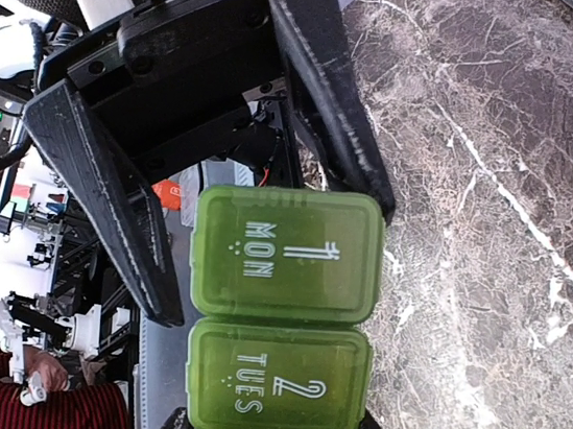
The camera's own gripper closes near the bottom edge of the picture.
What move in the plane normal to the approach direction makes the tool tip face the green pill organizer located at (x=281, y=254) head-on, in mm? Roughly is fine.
The move is 2 mm right and 53 mm up.

